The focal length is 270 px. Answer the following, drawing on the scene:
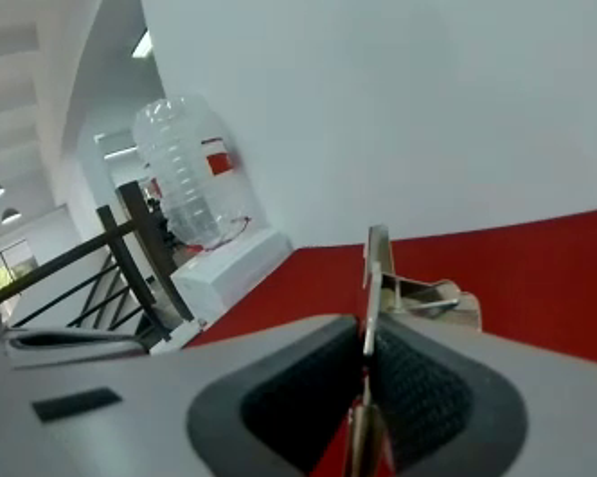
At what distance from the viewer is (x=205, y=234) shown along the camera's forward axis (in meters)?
0.825

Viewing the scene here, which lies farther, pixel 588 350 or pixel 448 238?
pixel 448 238

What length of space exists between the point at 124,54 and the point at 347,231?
504.5 centimetres

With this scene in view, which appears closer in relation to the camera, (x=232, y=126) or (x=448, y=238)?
(x=448, y=238)

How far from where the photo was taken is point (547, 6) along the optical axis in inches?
9.00

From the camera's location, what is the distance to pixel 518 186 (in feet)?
1.390

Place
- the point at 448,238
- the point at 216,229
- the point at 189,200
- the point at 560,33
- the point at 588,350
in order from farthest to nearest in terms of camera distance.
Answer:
1. the point at 216,229
2. the point at 189,200
3. the point at 448,238
4. the point at 560,33
5. the point at 588,350

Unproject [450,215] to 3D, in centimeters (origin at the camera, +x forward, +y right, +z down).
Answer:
(54.4, 33.6, -4.3)

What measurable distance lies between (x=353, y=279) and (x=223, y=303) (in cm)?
34.4

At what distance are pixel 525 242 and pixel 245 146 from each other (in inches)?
31.00

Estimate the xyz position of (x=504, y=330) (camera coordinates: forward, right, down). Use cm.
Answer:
(30.1, 26.6, 13.7)

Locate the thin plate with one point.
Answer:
(369, 299)

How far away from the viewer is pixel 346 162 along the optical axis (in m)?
0.640

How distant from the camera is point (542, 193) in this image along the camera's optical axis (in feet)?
1.311

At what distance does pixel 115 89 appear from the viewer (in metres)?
3.695

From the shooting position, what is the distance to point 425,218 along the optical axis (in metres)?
0.587

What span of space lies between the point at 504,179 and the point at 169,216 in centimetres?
86.5

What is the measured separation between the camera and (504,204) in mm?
459
